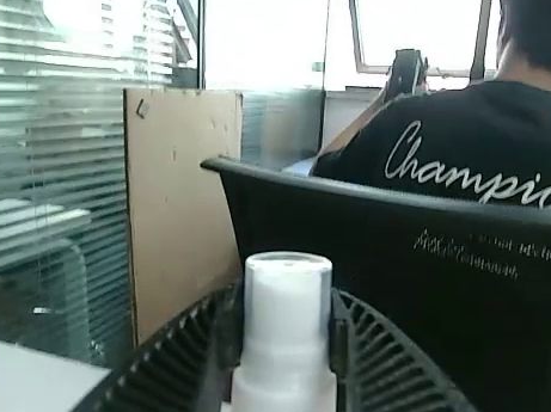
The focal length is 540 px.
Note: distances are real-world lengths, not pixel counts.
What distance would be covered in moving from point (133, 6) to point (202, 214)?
459mm

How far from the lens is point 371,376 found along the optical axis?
99mm

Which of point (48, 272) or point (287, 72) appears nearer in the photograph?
point (48, 272)

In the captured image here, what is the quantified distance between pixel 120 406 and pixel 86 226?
108.0 centimetres

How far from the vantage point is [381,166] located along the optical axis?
736mm

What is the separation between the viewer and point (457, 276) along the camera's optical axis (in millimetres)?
463

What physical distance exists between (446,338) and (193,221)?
809 millimetres

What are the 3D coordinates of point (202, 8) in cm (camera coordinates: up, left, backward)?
(44.4, 16.3, -124.7)

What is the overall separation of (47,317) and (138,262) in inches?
7.67

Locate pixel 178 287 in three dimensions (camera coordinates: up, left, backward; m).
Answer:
(-0.181, 0.215, -1.207)

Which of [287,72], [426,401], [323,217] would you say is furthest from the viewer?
[287,72]

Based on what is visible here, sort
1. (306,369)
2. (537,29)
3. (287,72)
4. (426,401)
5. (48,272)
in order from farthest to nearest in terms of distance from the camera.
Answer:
(287,72)
(48,272)
(537,29)
(306,369)
(426,401)

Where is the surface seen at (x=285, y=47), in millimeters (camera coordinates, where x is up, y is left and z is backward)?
(452, -28, -1553)

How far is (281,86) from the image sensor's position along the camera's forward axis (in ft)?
5.12

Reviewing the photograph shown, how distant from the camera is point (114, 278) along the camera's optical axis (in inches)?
46.53

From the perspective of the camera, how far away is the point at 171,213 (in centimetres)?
115.6

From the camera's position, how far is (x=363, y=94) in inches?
70.02

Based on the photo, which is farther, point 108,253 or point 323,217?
point 108,253

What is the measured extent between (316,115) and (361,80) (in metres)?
0.19

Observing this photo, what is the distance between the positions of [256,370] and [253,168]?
398 mm

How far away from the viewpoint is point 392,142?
734 mm

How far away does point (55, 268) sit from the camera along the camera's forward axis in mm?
1060

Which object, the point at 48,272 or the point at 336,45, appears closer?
the point at 48,272
